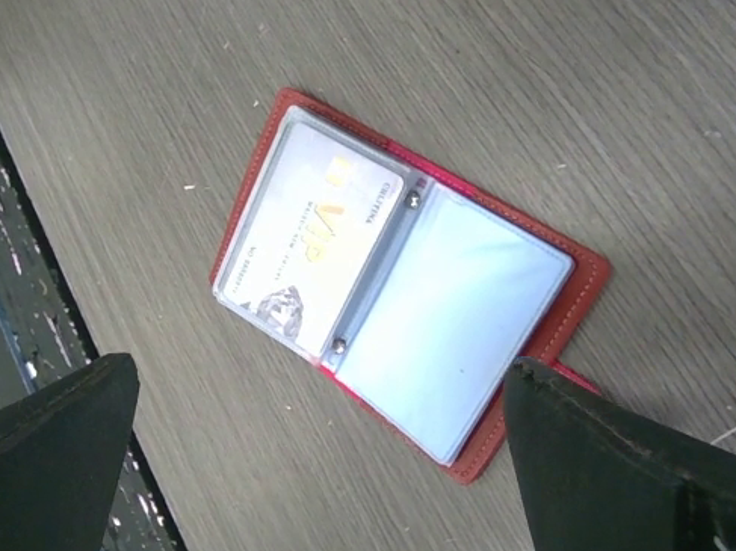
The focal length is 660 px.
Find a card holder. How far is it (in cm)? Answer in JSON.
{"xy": [479, 284], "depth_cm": 24.6}
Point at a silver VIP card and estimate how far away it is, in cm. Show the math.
Pixel: (328, 192)
Endpoints: (258, 325), (351, 139)
Size in pixels = √((351 - 258)² + (325 - 139)²) = 208 px
Real size ≈ 9.1 cm
Depth = focal length · real size / size in pixels = 660 · 9.1 / 208 = 28.9 cm
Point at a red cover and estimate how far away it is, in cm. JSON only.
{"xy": [591, 272], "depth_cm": 23.0}
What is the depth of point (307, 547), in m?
0.311
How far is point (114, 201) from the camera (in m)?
0.367
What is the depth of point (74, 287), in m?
0.391
